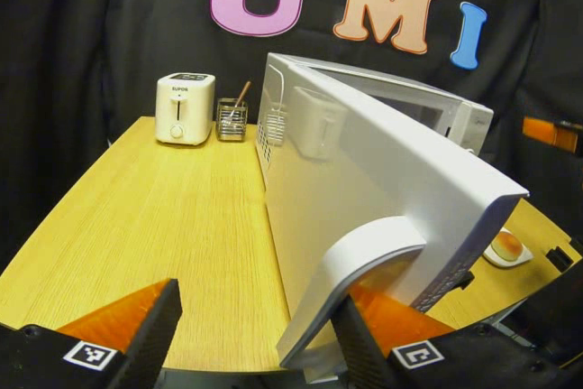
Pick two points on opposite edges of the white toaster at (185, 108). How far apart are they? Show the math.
Actual size: about 12.4 cm
Edges: (156, 106), (212, 110)
Size in pixels = sqrt((212 - 156)^2 + (110 - 106)^2) = 56 px
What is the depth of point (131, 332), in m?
0.086
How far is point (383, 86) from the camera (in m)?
0.394
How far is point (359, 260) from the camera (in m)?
0.112
